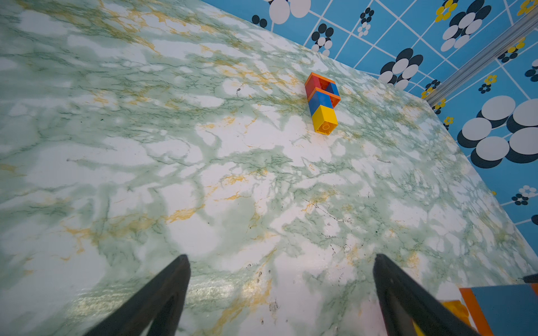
Aligning the TCP with the yellow lego brick requires a shift to the right.
Looking through the camera, the yellow lego brick is about 34.6 centimetres away.
